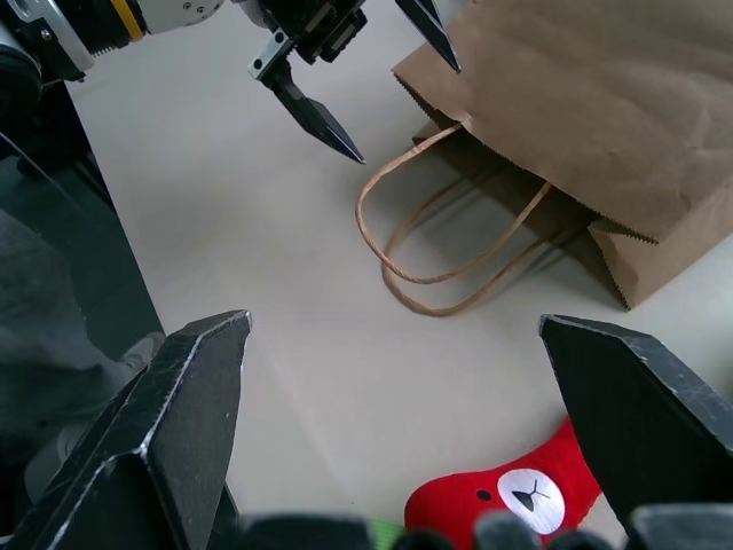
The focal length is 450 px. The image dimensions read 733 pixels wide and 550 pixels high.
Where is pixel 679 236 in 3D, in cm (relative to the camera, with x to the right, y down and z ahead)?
(15.6, -1.9, 21.8)

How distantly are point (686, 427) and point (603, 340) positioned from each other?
21 mm

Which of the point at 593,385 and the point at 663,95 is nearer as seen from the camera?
the point at 593,385

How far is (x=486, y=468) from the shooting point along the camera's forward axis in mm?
204

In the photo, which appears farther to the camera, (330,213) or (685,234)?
(330,213)

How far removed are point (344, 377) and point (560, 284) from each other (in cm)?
13.1

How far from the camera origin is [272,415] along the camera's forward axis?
9.56 inches

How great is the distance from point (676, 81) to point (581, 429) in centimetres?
20.8

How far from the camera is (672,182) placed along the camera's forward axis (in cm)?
20.7

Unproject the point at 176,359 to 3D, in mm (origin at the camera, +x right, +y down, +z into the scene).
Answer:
(-29, 13, 71)

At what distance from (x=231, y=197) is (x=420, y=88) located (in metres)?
0.16

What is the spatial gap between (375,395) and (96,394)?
1.471ft

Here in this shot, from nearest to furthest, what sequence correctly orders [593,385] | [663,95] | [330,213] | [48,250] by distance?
[593,385], [663,95], [330,213], [48,250]

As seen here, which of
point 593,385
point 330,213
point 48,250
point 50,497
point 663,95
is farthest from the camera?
point 48,250

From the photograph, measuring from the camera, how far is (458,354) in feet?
0.80

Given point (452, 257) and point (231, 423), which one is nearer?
point (231, 423)

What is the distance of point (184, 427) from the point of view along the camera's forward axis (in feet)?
0.21

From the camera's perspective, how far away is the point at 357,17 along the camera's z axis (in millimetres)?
257

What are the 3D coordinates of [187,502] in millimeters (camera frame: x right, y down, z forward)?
(-25, 33, 65)

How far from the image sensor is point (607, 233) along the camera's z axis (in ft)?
0.72

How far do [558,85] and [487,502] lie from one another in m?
0.21

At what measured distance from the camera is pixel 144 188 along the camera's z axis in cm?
37.7

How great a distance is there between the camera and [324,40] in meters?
0.26
